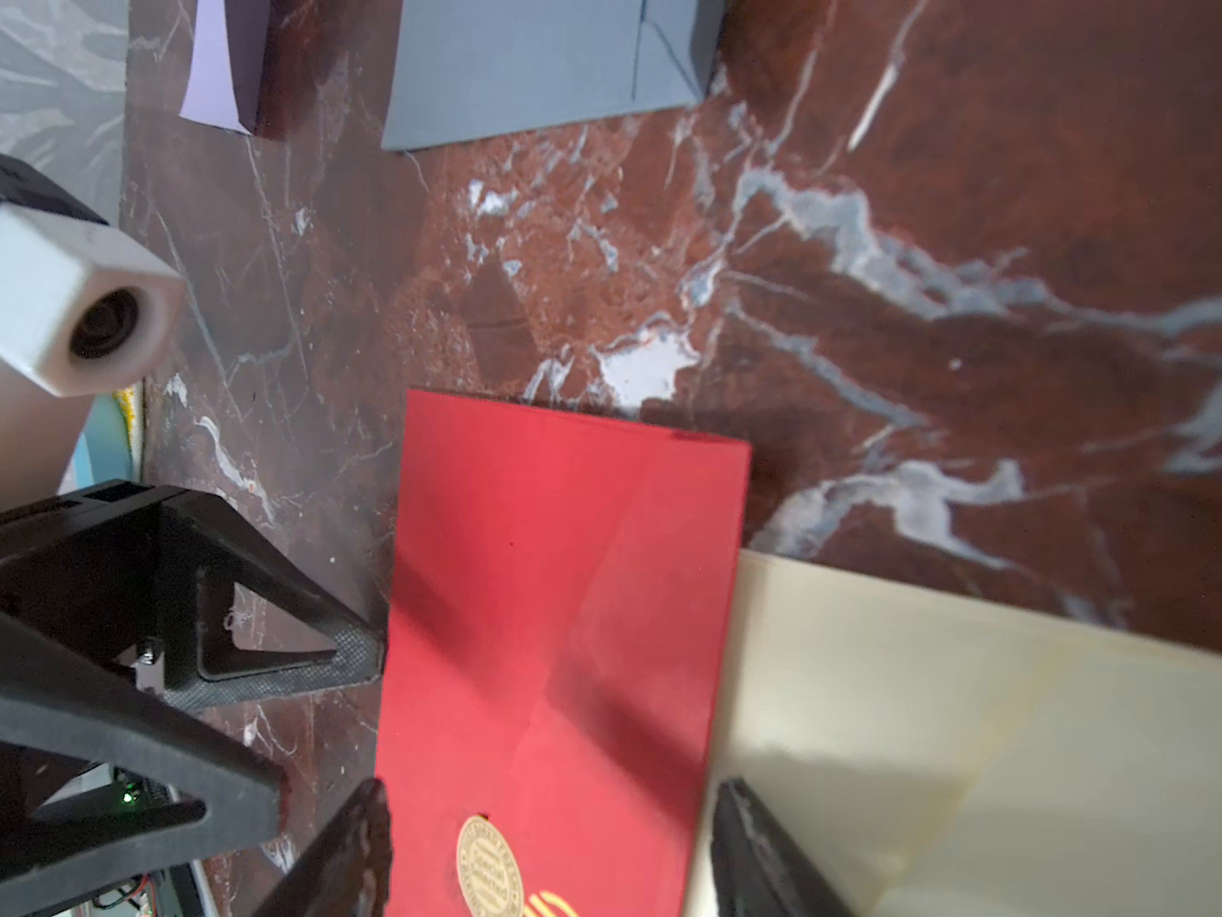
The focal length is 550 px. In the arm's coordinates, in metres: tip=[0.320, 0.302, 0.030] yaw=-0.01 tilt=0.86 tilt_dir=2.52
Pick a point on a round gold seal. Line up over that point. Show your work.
Round gold seal: at (487, 866)
Spot straight below the gripper: (622, 759)
Gap right in the picture ≈ -0.043 m
Gap up in the picture ≈ -0.040 m
Picture right, in the arm's axes = (cos(yaw), sin(yaw)) = (cos(-0.01), sin(-0.01)) = (1.000, -0.010)
Picture up, in the arm's axes = (-sin(yaw), cos(yaw)) = (0.010, 1.000)
Move = gap right × picture right + gap up × picture up = -0.043 × (1.000, -0.010) + (-0.040) × (0.010, 1.000) = (-0.043, -0.040) m
New position = tip + move = (0.320, 0.302) + (-0.043, -0.040) = (0.277, 0.262) m
Distance to move = √((-0.043)² + (-0.040)²) = 0.059 m
Lined up before the move (within 0.02 m)? 0.059 ≥ 0.02, so no
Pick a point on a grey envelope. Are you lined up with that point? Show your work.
Grey envelope: at (503, 66)
Spot straight below the gripper: (622, 759)
Gap right in the picture ≈ -0.036 m
Gap up in the picture ≈ 0.146 m
Picture right, in the arm's axes = (cos(yaw), sin(yaw)) = (cos(-0.01), sin(-0.01)) = (1.000, -0.010)
Picture up, in the arm's axes = (-sin(yaw), cos(yaw)) = (0.010, 1.000)
Move = gap right × picture right + gap up × picture up = -0.036 × (1.000, -0.010) + 0.146 × (0.010, 1.000) = (-0.035, 0.146) m
New position = tip + move = (0.320, 0.302) + (-0.035, 0.146) = (0.285, 0.448) m
Distance to move = √((-0.035)² + 0.146²) = 0.150 m
Lined up (within 0.02 m)? 0.150 ≥ 0.02, so no
